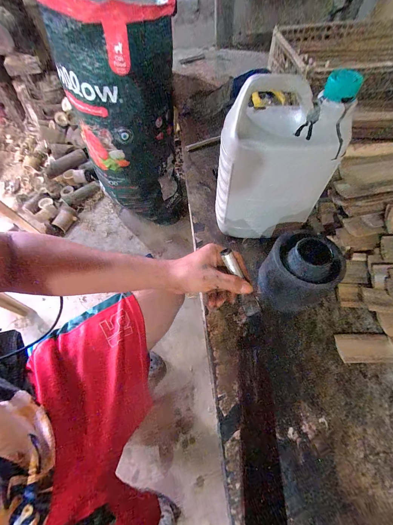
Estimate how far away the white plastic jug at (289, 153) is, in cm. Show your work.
Edge pixels: (269, 73), (269, 237)
Physical size ≈ 26.5 cm
Size in the image = 237 - 73 = 164 px
Focal length ≈ 240 px
Distance from the camera = focal length · physical size / size in the image = 240 · 26.5 / 164 = 38.8 cm
